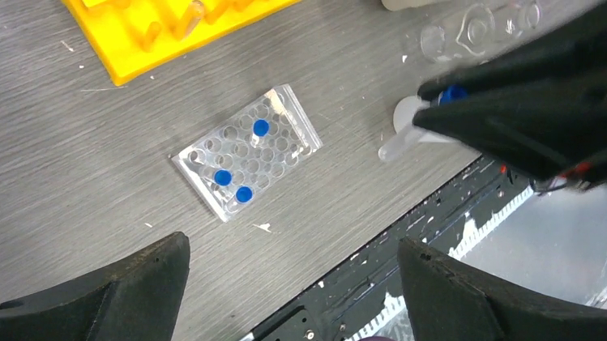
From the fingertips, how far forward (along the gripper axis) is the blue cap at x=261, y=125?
147 mm
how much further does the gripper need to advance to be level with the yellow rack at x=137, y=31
215 mm
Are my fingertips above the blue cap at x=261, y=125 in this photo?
no
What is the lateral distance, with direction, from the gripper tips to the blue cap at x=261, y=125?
left by 27 mm
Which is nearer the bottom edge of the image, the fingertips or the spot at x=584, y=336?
the spot at x=584, y=336
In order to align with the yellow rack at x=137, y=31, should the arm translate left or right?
left
